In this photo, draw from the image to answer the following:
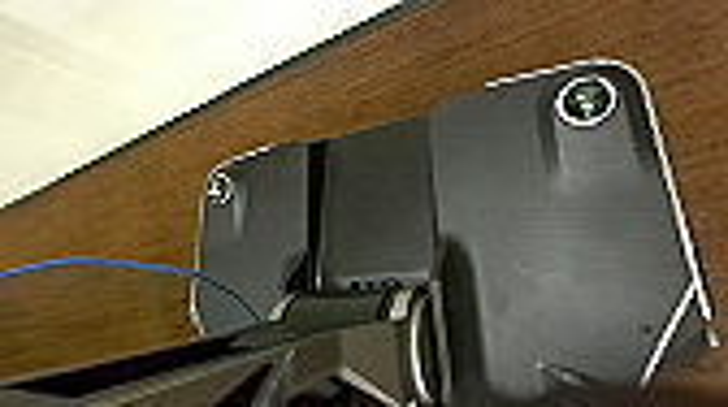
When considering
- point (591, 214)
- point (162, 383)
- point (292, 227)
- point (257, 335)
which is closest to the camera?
point (162, 383)

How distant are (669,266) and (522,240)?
128mm

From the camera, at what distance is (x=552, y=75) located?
1.441ft

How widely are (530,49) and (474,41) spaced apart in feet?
0.353

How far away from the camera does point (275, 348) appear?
0.240 m

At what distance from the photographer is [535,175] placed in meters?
0.430

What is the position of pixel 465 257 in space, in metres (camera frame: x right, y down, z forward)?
(0.115, 0.061, 0.438)

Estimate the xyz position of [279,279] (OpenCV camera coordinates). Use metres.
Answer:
(-0.120, 0.110, 0.561)

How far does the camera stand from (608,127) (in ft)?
1.332

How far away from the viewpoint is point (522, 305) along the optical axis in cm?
40.6

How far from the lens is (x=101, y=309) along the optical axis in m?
1.172

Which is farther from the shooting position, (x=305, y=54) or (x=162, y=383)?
(x=305, y=54)

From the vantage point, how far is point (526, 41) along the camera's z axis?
713 millimetres

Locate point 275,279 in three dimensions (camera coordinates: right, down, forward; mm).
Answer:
(-127, 110, 564)

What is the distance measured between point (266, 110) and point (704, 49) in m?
0.866

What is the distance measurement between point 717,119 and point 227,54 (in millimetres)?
997

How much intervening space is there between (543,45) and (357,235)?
488mm

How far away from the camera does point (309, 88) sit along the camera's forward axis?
3.067ft

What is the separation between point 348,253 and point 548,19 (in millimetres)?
557

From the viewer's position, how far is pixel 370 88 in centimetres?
84.9

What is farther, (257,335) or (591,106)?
(591,106)

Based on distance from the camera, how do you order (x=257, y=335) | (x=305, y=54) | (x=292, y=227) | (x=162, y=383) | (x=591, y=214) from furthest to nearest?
(x=305, y=54)
(x=292, y=227)
(x=591, y=214)
(x=257, y=335)
(x=162, y=383)

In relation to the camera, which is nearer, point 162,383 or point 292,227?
point 162,383
